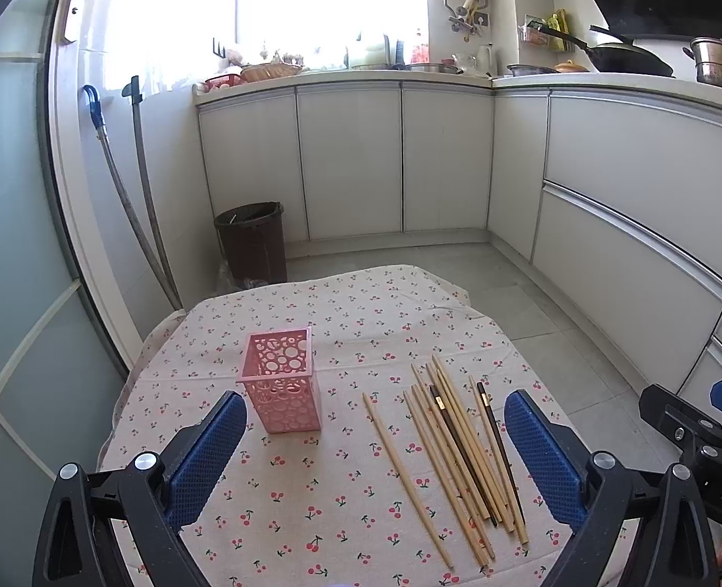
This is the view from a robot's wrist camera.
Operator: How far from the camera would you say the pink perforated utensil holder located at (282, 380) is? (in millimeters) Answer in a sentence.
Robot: Measured from the camera, the pink perforated utensil holder located at (282, 380) is 299 mm away.
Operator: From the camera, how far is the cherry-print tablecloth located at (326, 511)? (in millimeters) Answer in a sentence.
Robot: The estimated depth of the cherry-print tablecloth located at (326, 511) from the camera is 261 mm.
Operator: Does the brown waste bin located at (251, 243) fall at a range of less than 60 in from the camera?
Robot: Yes.
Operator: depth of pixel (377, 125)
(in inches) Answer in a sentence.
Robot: The distance between the lens and pixel (377, 125) is 44.5 in.
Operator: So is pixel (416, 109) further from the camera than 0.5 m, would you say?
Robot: Yes.
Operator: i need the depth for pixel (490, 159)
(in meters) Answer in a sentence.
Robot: The distance between the lens and pixel (490, 159) is 1.230 m.
